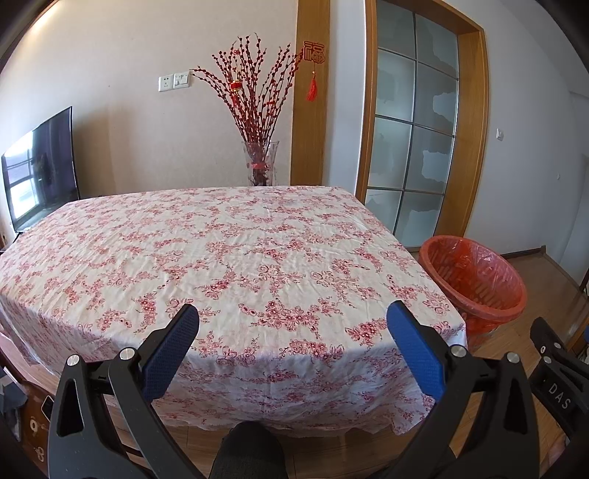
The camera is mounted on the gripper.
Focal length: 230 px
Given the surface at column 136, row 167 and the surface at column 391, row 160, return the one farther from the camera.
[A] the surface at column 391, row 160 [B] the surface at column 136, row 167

A

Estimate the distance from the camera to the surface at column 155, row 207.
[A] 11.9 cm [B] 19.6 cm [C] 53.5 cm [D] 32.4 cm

C

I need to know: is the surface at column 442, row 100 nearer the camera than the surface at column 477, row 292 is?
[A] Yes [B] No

B

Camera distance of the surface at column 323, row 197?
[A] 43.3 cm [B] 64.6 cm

B

